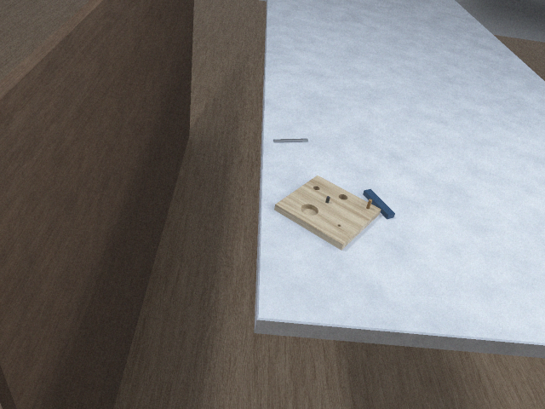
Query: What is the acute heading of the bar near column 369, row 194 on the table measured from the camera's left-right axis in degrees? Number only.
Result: 64
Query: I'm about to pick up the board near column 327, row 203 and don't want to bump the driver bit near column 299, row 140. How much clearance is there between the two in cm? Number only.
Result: 12.3
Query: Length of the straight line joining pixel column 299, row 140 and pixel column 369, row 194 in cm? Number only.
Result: 19.3
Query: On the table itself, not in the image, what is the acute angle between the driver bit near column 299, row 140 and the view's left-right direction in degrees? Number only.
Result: 16
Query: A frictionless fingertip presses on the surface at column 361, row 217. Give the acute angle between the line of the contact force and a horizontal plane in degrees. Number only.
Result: 90
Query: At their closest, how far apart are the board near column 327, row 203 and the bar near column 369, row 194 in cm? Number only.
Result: 0.5
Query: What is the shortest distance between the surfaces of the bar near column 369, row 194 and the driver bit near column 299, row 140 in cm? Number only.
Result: 17.4
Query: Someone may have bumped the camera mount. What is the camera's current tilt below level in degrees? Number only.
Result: 38
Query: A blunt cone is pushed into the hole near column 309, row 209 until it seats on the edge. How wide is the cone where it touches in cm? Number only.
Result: 2.8
